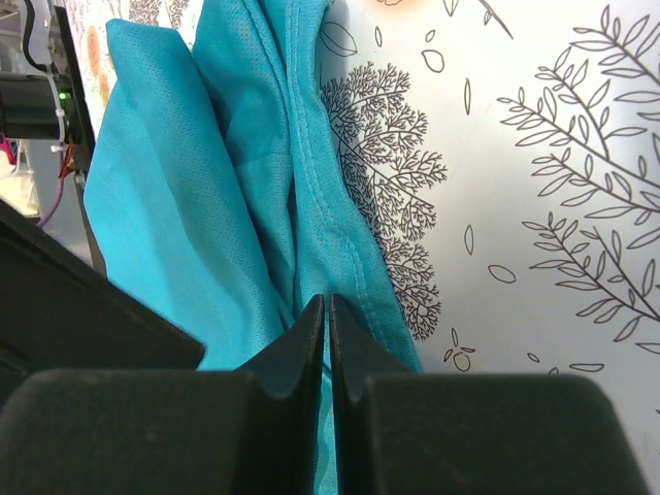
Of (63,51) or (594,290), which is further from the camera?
(63,51)

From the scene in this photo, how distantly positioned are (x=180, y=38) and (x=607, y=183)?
0.17 metres

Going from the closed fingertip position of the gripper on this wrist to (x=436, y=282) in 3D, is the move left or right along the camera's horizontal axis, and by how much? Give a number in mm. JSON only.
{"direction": "right", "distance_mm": 32}

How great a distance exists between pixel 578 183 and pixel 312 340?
2.74 inches

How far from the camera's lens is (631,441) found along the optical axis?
0.09 m

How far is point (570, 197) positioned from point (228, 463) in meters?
0.09

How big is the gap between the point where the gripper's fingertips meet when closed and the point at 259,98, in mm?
82

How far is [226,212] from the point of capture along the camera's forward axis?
0.16m

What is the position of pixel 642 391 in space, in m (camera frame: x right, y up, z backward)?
(0.066, -0.029, -0.084)

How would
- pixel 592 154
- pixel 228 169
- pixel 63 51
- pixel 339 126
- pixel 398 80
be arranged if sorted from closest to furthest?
pixel 592 154, pixel 398 80, pixel 339 126, pixel 228 169, pixel 63 51

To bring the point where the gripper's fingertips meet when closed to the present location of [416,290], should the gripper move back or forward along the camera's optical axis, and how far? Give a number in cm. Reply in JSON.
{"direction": "back", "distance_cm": 2.5}

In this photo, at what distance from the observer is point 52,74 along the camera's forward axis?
40.9 cm

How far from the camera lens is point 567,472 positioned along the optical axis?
1.14 inches

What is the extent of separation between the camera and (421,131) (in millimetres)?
115

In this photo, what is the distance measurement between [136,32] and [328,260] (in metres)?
0.12

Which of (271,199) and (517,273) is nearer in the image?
(517,273)

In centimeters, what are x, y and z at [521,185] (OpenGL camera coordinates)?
(4.6, 1.6, -9.6)

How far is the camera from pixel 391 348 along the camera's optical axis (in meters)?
0.13

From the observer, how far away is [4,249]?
0.09 m

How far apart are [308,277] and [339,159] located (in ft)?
0.14

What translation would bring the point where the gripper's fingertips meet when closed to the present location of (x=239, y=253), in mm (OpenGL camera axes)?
(-34, 19, -8)

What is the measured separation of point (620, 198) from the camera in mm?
82

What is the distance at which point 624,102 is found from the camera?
0.08 m

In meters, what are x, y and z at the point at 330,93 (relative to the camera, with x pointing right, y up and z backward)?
(0.000, 0.055, -0.139)

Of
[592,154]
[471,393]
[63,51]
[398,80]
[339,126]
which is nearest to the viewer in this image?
[471,393]

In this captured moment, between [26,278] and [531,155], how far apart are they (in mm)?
117
